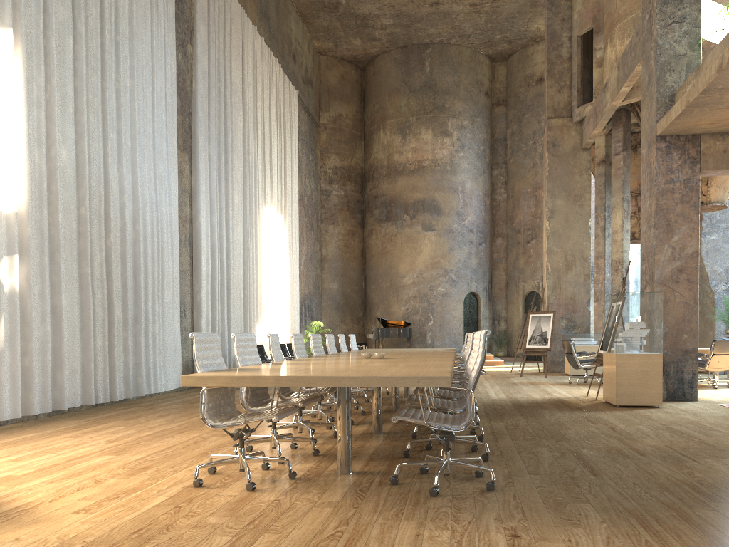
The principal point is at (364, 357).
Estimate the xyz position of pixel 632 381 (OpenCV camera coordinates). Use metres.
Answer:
(3.58, 0.31, 8.36)

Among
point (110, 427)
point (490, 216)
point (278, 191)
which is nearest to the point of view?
point (110, 427)

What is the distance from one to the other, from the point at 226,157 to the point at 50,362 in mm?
7316

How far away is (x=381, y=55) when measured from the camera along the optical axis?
23438 millimetres

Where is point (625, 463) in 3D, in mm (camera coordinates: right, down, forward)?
(1994, 803, 4781)

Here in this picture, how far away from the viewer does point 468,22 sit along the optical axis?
21146 millimetres

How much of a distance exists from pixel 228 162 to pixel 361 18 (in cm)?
1048

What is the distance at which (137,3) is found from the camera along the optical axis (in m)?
9.85

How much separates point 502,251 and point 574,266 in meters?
8.65

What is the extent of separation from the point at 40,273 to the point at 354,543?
625 centimetres

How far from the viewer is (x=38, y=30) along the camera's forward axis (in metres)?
7.49

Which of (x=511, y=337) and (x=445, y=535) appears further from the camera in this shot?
(x=511, y=337)

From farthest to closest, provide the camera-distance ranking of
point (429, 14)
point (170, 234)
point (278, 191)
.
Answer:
point (429, 14) → point (278, 191) → point (170, 234)

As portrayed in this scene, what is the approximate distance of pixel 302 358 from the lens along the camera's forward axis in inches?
255

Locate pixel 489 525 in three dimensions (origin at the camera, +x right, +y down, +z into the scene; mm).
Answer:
(649, 868, 3250)

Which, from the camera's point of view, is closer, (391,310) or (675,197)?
(675,197)

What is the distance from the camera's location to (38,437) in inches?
247

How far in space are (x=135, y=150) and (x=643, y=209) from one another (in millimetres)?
7900

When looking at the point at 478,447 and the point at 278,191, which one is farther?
the point at 278,191

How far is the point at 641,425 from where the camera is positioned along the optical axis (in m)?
6.75

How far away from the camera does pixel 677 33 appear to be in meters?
8.98

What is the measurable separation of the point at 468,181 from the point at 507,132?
2.98m

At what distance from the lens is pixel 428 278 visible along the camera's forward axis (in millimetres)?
22949
